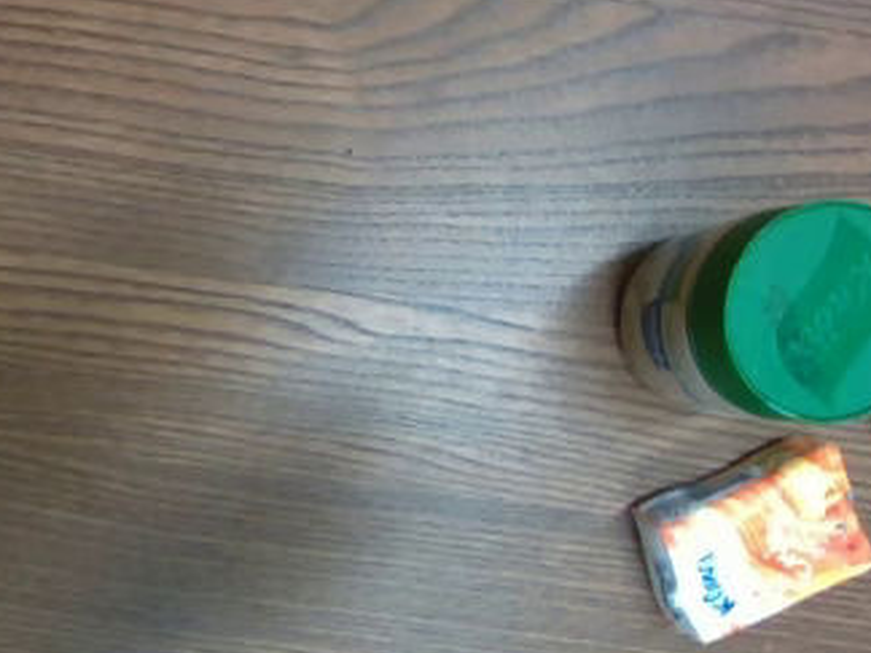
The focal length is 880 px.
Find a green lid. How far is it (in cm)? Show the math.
Location: (810, 294)
Endpoints: (811, 205), (811, 420)
Apparent size = 420 - 205 = 215 px
True size: about 5.9 cm
Depth = focal length * true size / apparent size = 880 * 5.9 / 215 = 24.1 cm
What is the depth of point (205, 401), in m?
0.330
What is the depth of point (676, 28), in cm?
32.8
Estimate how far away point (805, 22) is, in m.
0.330
